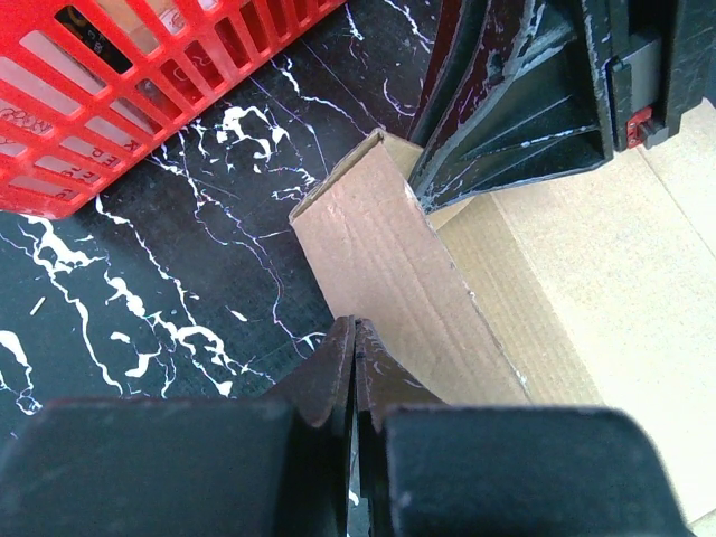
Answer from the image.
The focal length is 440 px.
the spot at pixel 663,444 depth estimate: 0.216m
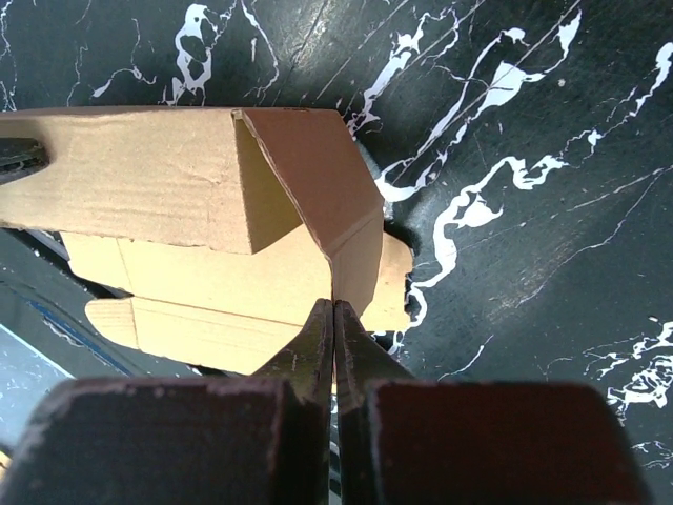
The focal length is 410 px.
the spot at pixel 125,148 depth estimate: 0.148m
